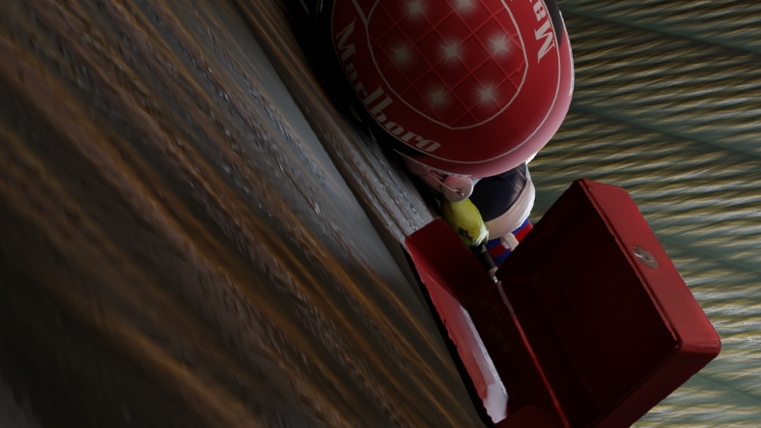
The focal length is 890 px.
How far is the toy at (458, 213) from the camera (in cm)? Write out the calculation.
Opposite edges: (439, 188), (486, 244)
Real size ≈ 7.9 cm
Apparent size = √((486 − 439)² + (244 − 188)²) = 73 px
Distance from the camera = focal length × real size / apparent size = 890 × 7.9 / 73 = 96.3 cm
